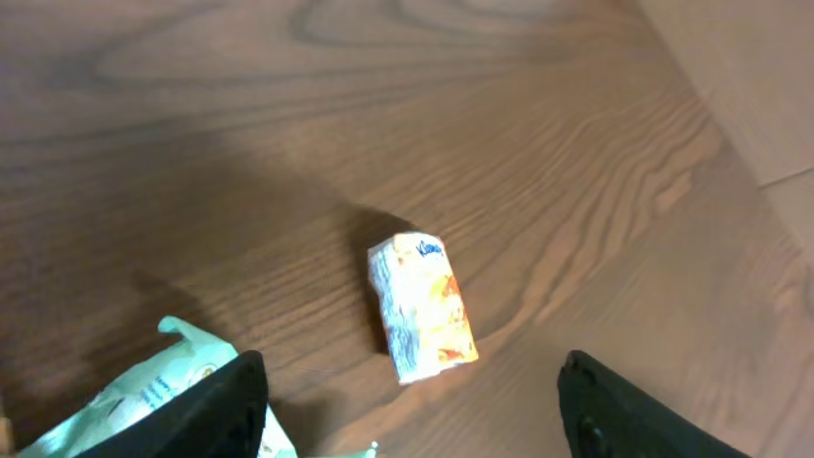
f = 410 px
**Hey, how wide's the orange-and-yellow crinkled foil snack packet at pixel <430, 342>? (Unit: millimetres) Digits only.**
45

